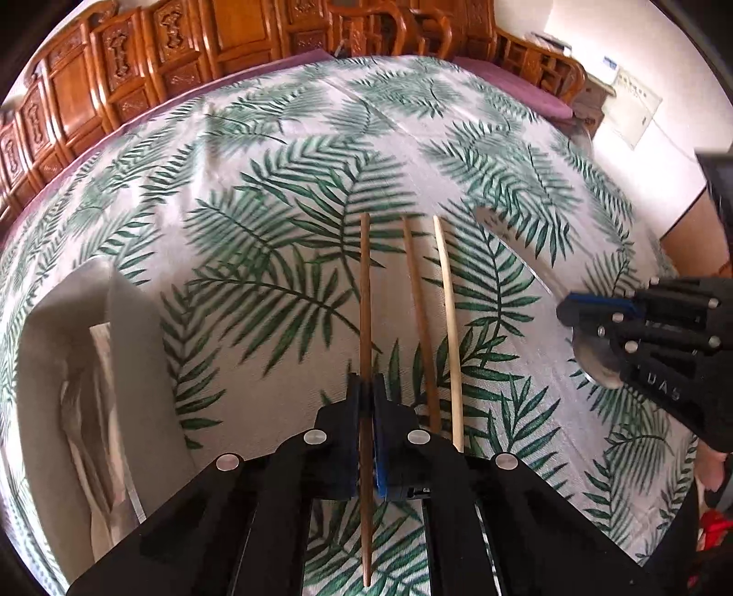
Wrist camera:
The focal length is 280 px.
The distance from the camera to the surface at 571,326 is 144 millimeters.
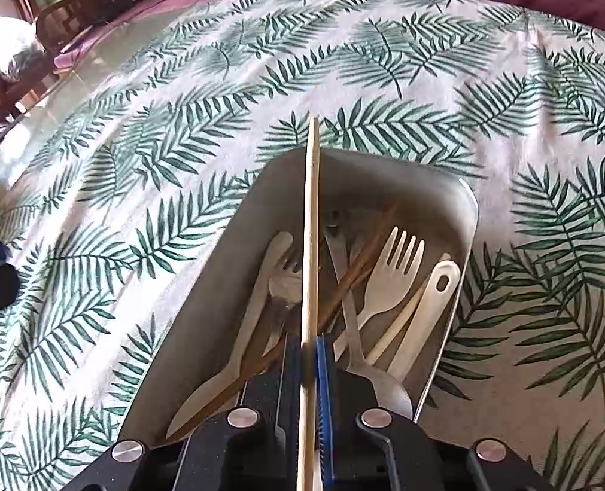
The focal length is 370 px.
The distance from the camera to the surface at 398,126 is 281 millimeters.
